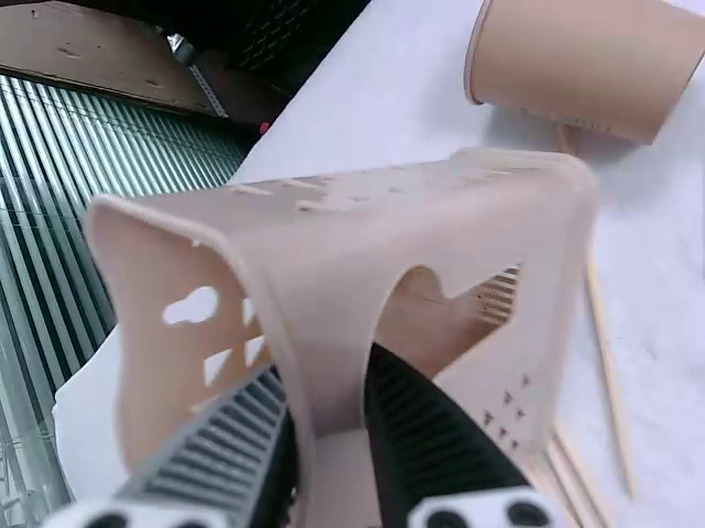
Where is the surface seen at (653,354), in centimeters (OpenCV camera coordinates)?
(14.9, 4.4, 24.9)

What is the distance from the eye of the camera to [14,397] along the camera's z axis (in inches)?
23.85

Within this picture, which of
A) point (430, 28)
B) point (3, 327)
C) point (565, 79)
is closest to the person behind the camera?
point (565, 79)

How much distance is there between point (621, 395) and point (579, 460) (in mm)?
42

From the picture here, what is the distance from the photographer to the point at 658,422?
24.7 centimetres

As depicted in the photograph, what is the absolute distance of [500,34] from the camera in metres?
0.232

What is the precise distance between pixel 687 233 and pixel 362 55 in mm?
235

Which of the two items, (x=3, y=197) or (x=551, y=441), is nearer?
(x=551, y=441)

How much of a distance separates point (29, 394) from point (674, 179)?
699 millimetres

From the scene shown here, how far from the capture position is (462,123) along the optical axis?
31.2 centimetres

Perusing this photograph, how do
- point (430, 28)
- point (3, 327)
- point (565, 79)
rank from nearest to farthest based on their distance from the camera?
1. point (565, 79)
2. point (430, 28)
3. point (3, 327)

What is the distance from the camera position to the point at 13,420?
0.590 metres

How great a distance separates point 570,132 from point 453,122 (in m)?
0.071

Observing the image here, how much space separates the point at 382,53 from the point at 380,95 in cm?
2.9

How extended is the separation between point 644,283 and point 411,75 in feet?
0.631

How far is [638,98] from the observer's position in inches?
8.53

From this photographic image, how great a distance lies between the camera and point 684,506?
24.1 centimetres

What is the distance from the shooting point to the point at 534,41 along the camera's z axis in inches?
8.88

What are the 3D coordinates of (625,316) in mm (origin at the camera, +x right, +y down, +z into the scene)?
(138, 25, 255)

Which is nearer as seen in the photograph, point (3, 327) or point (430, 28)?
point (430, 28)

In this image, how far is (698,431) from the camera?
0.238 meters

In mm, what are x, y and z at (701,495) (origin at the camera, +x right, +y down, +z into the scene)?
(167, 110, 237)
